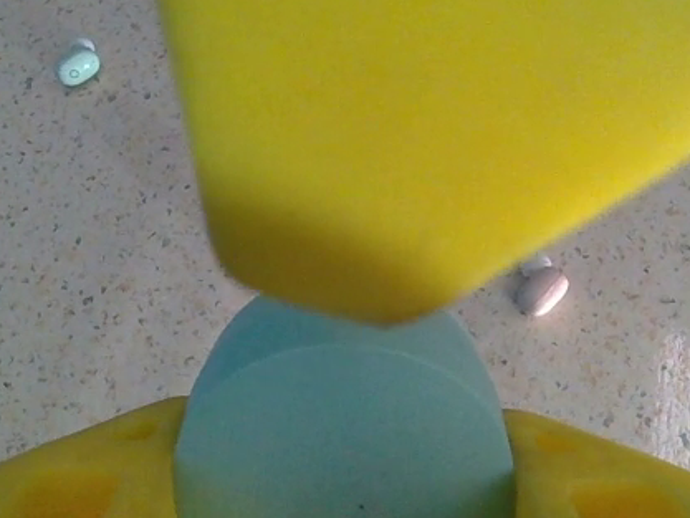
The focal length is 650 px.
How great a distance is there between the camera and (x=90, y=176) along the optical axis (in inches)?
11.46

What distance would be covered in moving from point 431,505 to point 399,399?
0.012 meters

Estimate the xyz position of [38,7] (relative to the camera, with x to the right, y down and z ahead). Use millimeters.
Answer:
(-160, -131, 324)

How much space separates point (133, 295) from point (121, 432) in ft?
0.665

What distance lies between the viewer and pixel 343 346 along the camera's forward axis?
0.227 feet

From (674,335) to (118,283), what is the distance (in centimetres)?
23.0

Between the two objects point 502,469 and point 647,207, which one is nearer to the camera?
point 502,469

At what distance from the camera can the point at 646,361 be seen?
259mm

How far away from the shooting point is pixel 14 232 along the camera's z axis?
28.3cm

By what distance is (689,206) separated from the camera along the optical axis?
0.918ft

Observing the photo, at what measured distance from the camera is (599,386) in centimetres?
25.6

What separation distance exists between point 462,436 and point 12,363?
24.6 cm

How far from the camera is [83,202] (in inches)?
11.29

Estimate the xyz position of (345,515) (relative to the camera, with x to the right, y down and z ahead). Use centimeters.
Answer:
(0.0, 2.7, 7.0)

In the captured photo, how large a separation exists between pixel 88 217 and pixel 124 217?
17mm

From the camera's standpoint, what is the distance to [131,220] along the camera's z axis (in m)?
0.283

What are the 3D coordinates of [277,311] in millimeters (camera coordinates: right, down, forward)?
(-8, 6, 76)

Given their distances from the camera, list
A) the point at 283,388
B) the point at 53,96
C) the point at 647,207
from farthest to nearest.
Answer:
the point at 53,96
the point at 647,207
the point at 283,388

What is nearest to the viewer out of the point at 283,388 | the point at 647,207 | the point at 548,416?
the point at 283,388

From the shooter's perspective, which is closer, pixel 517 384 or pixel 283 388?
pixel 283 388

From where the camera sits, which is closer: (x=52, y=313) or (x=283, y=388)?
(x=283, y=388)

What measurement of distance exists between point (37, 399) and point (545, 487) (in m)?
0.242

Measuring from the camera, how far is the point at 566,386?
0.256 meters
